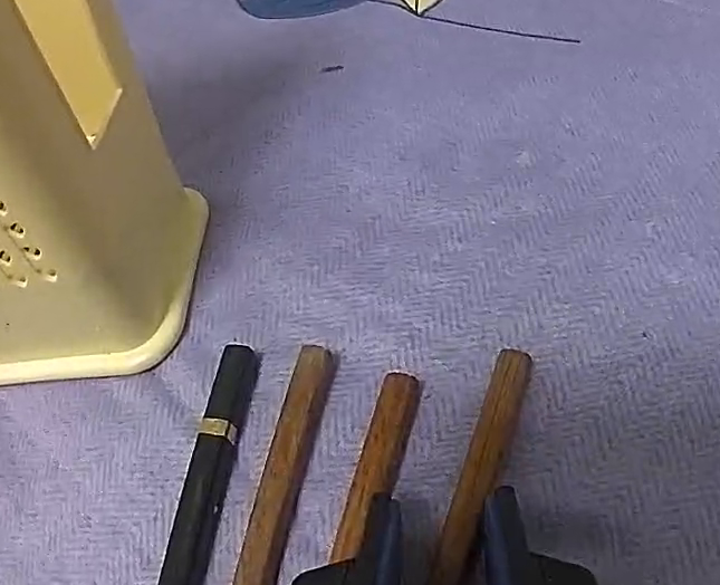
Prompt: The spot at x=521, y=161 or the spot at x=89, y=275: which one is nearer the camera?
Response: spot at x=89, y=275

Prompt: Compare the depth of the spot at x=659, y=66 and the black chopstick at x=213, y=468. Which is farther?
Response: spot at x=659, y=66

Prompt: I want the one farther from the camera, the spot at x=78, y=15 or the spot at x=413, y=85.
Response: spot at x=413, y=85

